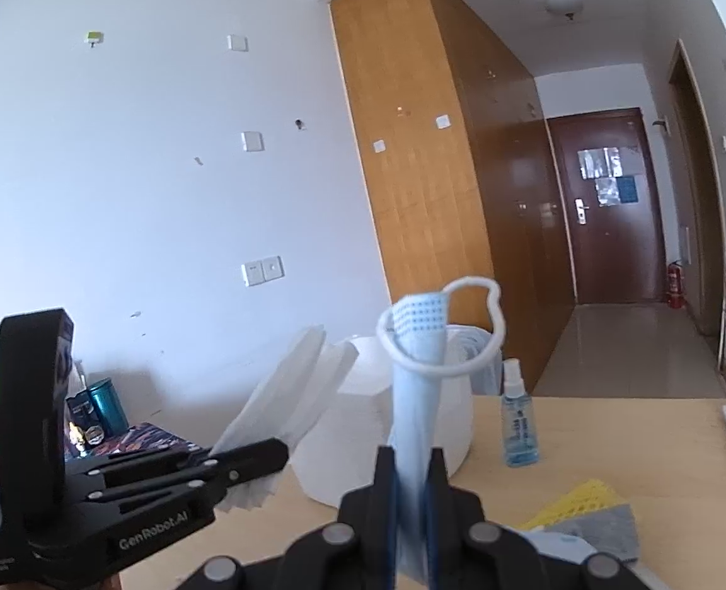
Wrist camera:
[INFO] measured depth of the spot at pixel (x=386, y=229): 1.96 m.
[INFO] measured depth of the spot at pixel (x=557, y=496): 0.32 m.
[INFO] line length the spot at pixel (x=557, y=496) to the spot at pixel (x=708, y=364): 2.39 m.
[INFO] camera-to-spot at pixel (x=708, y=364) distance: 1.68 m.
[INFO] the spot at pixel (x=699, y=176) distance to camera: 1.85 m.
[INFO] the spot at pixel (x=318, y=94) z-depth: 1.73 m.
